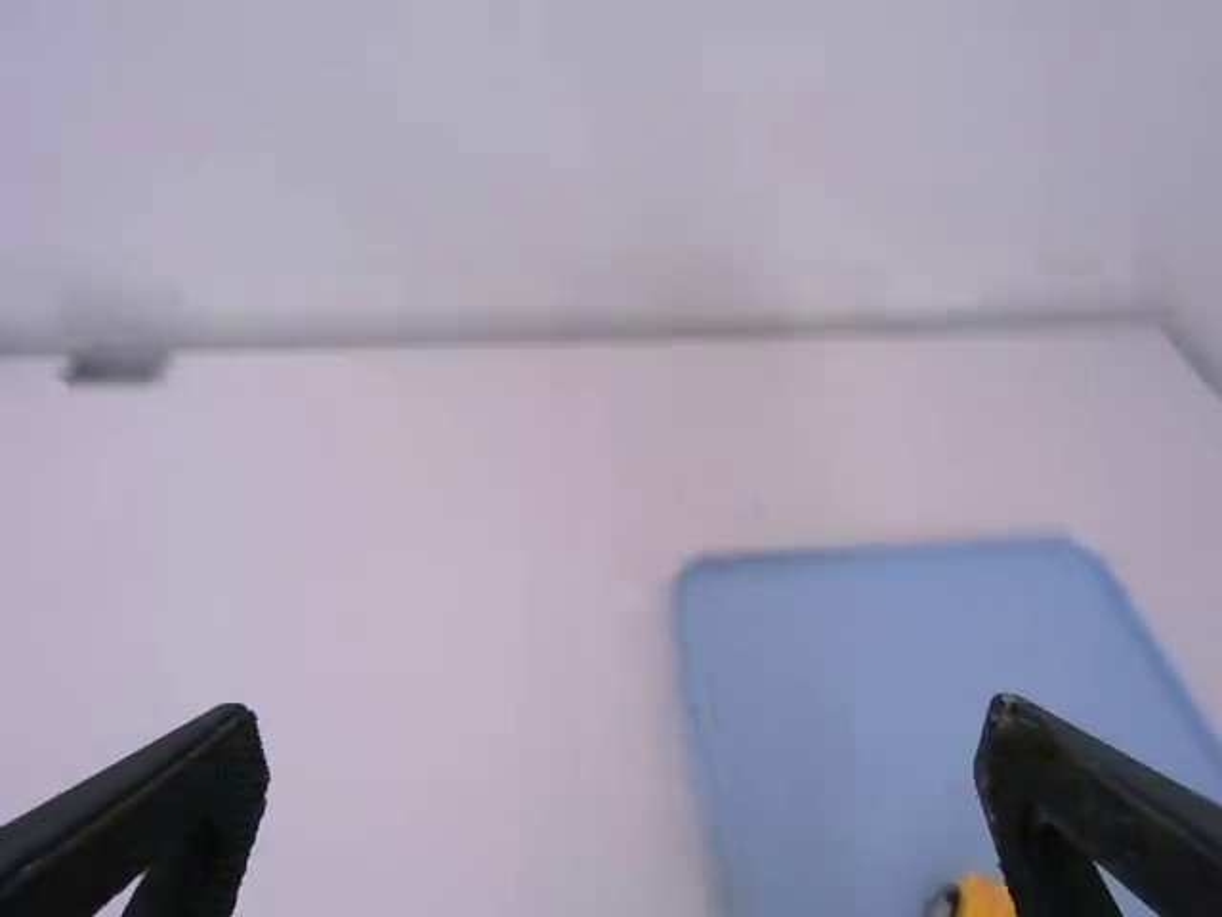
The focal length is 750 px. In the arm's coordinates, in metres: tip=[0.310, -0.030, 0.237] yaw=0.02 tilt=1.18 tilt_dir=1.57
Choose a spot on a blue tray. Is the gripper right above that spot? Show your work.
Blue tray: pixel (860, 669)
Spot straight below the gripper: below the picture
Error right in the picture: about 0.144 m
Error up in the picture: about 0.146 m
Picture right, in the arm's axes = (cos(yaw), sin(yaw)) = (cos(0.02), sin(0.02)) = (1.000, 0.020)
Picture up, in the arm's axes = (-sin(yaw), cos(yaw)) = (-0.020, 1.000)
Move = error right * picture right + error up * picture up = 0.144 * (1.000, 0.020) + 0.146 * (-0.020, 1.000) = (0.141, 0.149) m
Goal = tip + move = (0.310, -0.030) + (0.141, 0.149) = (0.451, 0.119) m
Length of the move = sqrt(0.141^2 + 0.149^2) = 0.205 m
Lined up (within 0.02 m)? 0.205 >= 0.02, so no
